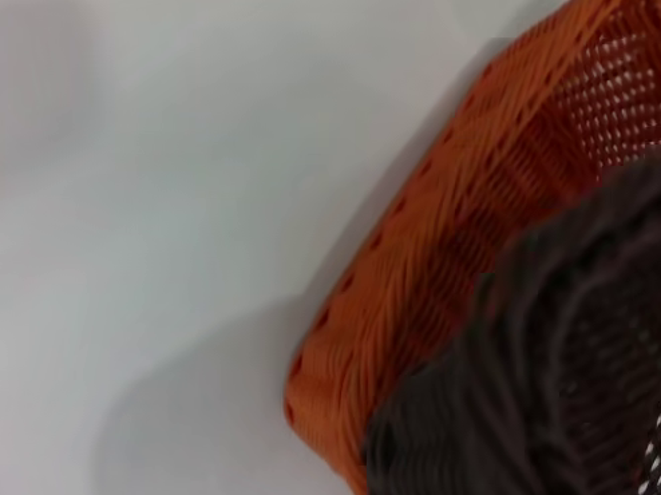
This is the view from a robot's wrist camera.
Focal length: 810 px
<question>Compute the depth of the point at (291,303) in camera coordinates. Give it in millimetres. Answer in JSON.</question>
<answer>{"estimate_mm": 371}</answer>
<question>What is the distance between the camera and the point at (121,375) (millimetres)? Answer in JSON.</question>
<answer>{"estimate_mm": 321}</answer>
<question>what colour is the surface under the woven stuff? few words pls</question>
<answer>white or pale grey</answer>
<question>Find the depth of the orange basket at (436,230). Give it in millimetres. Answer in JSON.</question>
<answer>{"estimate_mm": 317}</answer>
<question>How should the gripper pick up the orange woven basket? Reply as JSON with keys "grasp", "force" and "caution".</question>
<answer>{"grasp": "pinch the rim, one jaw inside and one outside", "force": "gentle", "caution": "keep clear of the dark woven item next to it"}</answer>
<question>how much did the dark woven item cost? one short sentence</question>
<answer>Can't tell its price from a photo.</answer>
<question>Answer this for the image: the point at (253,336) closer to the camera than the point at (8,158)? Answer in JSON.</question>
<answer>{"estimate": false}</answer>
